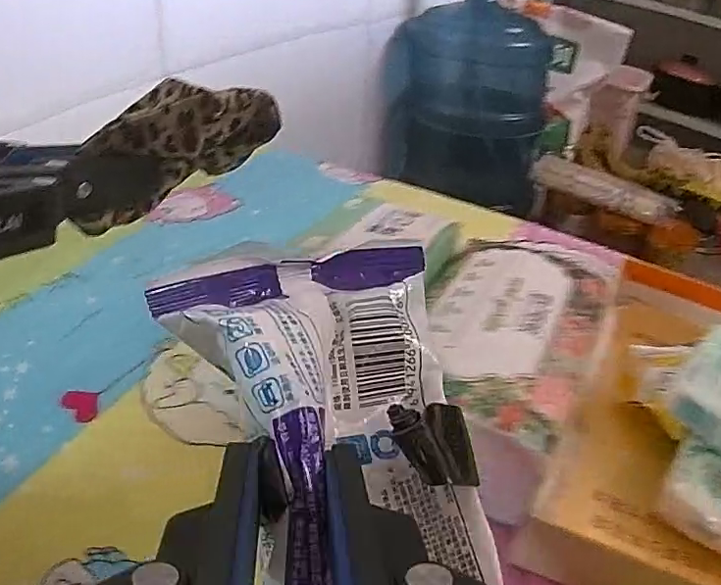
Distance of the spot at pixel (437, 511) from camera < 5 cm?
Nope.
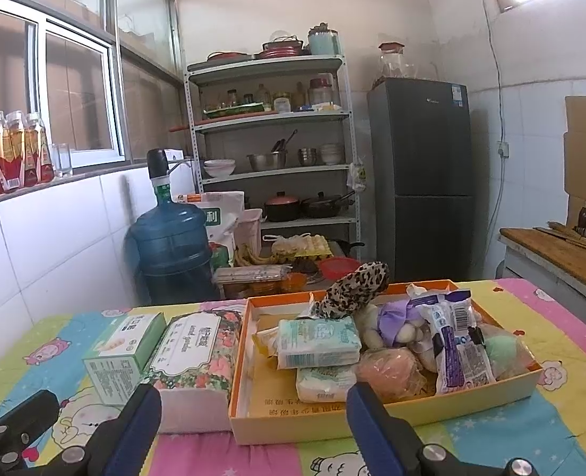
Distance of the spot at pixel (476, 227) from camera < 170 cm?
Nope.
